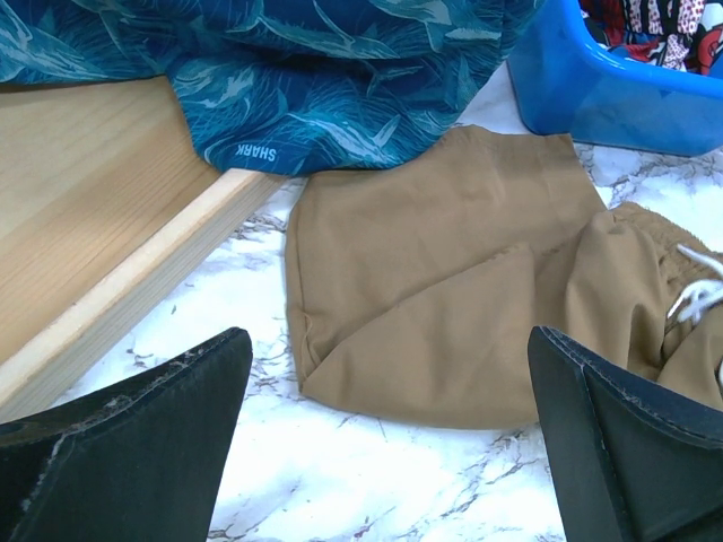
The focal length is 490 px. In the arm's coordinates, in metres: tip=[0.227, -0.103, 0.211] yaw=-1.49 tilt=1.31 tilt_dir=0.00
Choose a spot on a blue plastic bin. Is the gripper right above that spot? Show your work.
Blue plastic bin: at (655, 107)
Spot straight below the gripper: (308, 425)
Error right in the picture ≈ 0.277 m
Error up in the picture ≈ 0.280 m
Picture right, in the arm's axes = (cos(yaw), sin(yaw)) = (cos(-1.49), sin(-1.49)) = (0.081, -0.997)
Picture up, in the arm's axes = (-sin(yaw), cos(yaw)) = (0.997, 0.081)
Move = error right × picture right + error up × picture up = 0.277 × (0.081, -0.997) + 0.280 × (0.997, 0.081) = (0.302, -0.253) m
New position = tip + move = (0.227, -0.103) + (0.302, -0.253) = (0.529, -0.356) m
Distance to move = √(0.302² + (-0.253)²) = 0.394 m
Lined up (within 0.02 m)? 0.394 ≥ 0.02, so no
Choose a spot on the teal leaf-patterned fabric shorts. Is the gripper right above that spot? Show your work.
Teal leaf-patterned fabric shorts: at (329, 79)
Spot straight below the gripper: (308, 425)
Error right in the picture ≈ -0.015 m (as if seen from straight overhead; perspective puts the point's pixel right of the landing spot)
Error up in the picture ≈ 0.230 m
Picture right, in the arm's axes = (cos(yaw), sin(yaw)) = (cos(-1.49), sin(-1.49)) = (0.081, -0.997)
Picture up, in the arm's axes = (-sin(yaw), cos(yaw)) = (0.997, 0.081)
Move = error right × picture right + error up × picture up = -0.015 × (0.081, -0.997) + 0.230 × (0.997, 0.081) = (0.228, 0.034) m
New position = tip + move = (0.227, -0.103) + (0.228, 0.034) = (0.455, -0.069) m
Distance to move = √(0.228² + 0.034²) = 0.231 m
Lined up (within 0.02 m)? 0.231 ≥ 0.02, so no
